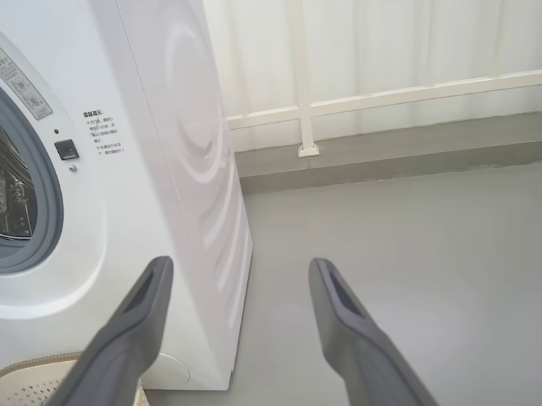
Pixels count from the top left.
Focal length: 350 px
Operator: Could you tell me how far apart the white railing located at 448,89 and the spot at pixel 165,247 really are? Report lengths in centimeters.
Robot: ~113.4 cm
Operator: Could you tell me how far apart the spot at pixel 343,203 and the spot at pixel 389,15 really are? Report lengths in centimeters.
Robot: ~57.5 cm
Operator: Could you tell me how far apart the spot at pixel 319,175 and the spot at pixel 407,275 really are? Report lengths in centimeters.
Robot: ~51.3 cm
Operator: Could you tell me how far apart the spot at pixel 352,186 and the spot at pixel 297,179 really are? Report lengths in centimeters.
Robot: ~18.4 cm
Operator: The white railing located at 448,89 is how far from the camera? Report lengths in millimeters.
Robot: Its depth is about 1203 mm.
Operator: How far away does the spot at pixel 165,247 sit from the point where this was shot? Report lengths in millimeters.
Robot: Close to 406 mm.
